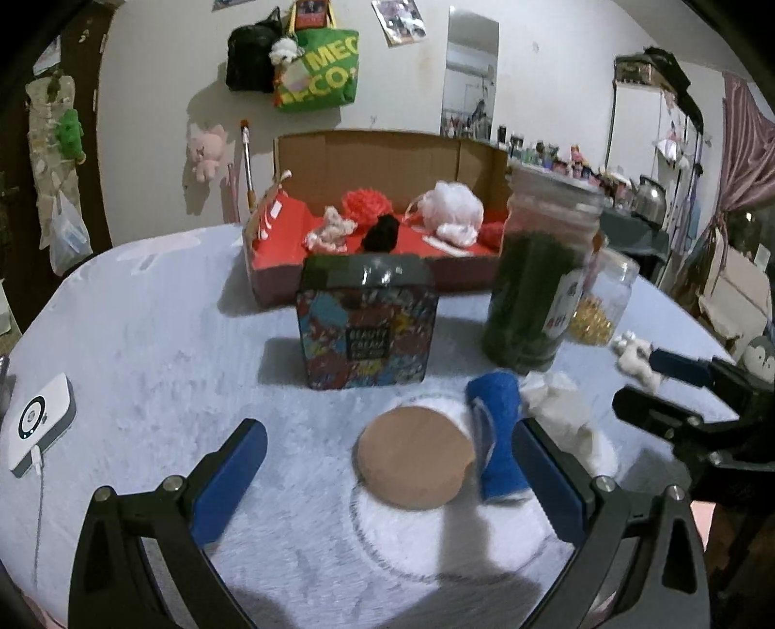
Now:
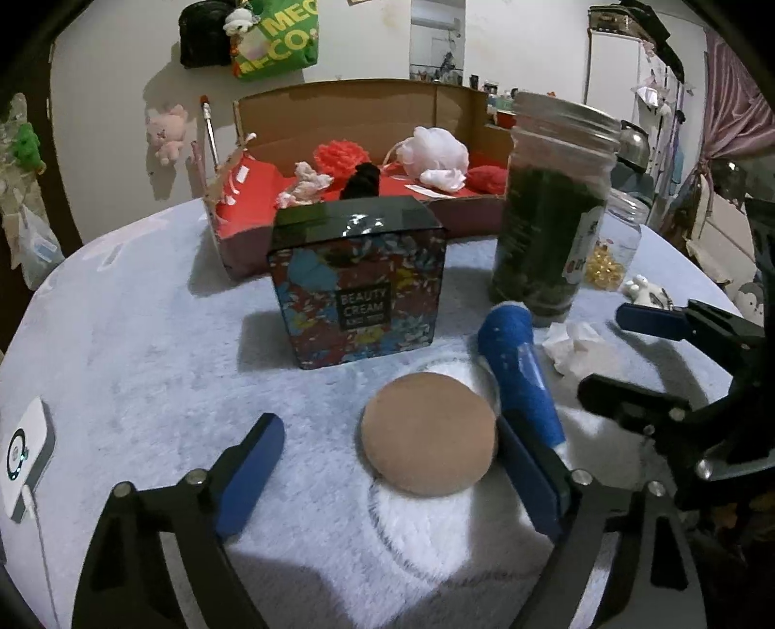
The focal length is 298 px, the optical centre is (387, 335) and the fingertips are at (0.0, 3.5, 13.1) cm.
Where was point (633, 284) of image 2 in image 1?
[621, 340]
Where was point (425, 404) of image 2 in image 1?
[411, 431]
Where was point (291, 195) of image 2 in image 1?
[318, 237]
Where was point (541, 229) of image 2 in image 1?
[526, 289]
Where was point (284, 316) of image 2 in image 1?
[302, 342]
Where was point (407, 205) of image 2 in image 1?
[410, 263]
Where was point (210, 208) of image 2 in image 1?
[247, 242]
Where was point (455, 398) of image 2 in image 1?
[437, 429]
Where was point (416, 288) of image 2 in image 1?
[411, 332]
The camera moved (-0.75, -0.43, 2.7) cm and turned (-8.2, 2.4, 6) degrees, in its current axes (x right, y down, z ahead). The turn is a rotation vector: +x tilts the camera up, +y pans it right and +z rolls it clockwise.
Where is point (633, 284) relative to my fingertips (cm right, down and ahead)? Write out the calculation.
Same point in image 1: (621, 340)
Lens distortion: too large to triangulate
Estimated depth: about 18.0 cm
Right of the camera: about 20.2 cm
Down from the camera: about -4.2 cm
Offset = (right, down, depth) - fingertips = (20.2, -4.2, 18.0) - (0.0, 3.5, 13.1) = (20.2, -7.7, 4.9) cm
Between the fingers? no
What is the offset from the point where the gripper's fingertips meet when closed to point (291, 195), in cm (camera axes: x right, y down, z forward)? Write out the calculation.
Same point in image 1: (318, 237)
Lens distortion: too large to triangulate
Estimated depth: about 23.5 cm
Right of the camera: about -8.6 cm
Down from the camera: about -12.6 cm
Offset = (right, down, depth) - fingertips = (-8.6, -12.6, 23.5) - (0.0, 3.5, 13.1) = (-8.6, -16.1, 10.4) cm
Between the fingers? no
